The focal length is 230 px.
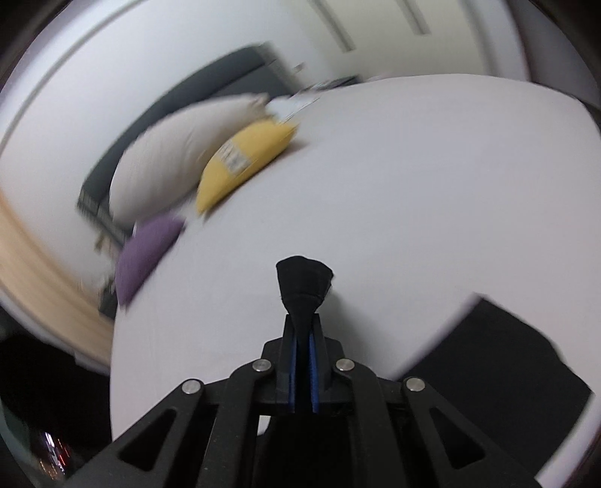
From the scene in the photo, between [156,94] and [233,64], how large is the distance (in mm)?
668

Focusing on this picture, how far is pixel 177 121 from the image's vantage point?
0.91 meters

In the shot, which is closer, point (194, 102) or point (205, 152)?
point (205, 152)

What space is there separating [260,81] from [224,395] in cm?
211.7

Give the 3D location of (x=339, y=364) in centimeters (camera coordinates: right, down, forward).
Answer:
(1.4, 3.9, 8.2)

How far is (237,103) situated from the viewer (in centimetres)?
90.2

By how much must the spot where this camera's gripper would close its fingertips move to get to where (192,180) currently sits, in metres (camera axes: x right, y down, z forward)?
(-0.547, -0.434, 0.893)

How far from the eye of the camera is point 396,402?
6.5 cm

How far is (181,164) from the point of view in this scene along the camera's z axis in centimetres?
94.8

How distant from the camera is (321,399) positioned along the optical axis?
0.222 ft

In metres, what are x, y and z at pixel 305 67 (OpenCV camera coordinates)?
(0.030, -1.842, 1.670)

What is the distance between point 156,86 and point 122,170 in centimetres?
96.4

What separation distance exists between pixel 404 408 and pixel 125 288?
0.96 meters

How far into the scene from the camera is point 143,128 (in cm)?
125.8

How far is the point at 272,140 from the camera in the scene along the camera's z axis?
656mm

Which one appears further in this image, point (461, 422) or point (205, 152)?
point (205, 152)

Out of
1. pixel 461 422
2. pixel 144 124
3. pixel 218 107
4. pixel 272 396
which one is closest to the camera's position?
pixel 461 422

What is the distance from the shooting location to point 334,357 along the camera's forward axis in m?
0.09

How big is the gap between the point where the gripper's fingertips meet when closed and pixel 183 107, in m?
1.92

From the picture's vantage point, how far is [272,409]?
0.07 m

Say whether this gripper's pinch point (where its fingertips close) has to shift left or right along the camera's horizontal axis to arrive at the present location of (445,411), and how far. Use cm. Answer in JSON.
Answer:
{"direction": "right", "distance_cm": 4.4}

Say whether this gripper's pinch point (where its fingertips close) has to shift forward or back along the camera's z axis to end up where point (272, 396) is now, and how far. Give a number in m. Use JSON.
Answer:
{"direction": "back", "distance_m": 0.060}

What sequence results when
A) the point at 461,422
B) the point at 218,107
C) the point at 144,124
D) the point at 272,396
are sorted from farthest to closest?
the point at 144,124
the point at 218,107
the point at 272,396
the point at 461,422

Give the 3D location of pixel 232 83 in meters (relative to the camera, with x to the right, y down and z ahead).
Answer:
(-0.558, -1.413, 1.408)

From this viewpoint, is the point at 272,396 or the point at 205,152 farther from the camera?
the point at 205,152

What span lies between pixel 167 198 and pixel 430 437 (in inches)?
51.20

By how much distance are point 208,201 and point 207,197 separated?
0.01 metres
